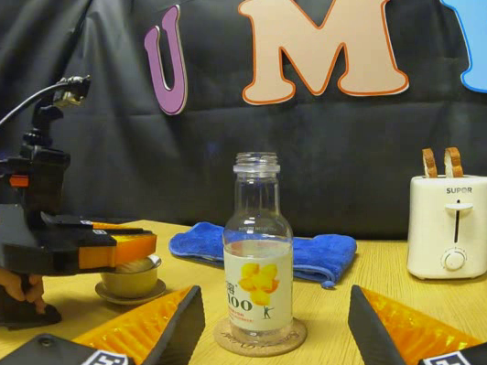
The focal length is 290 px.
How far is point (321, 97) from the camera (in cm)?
66.0
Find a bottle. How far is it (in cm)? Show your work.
Location: (256, 235)
Edges: (223, 249), (292, 248)
Size in the image = sqrt((292 - 223)**2 + (249 - 248)**2) = 69 px
Actual size ~ 6.2 cm
Depth = focal length * actual size / size in the image = 290 * 6.2 / 69 = 26.1 cm
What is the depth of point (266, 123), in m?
0.712
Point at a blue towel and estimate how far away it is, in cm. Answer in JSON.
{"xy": [325, 253], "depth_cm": 47.4}
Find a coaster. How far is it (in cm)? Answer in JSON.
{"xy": [223, 336], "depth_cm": 26.4}
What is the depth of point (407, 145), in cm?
61.1
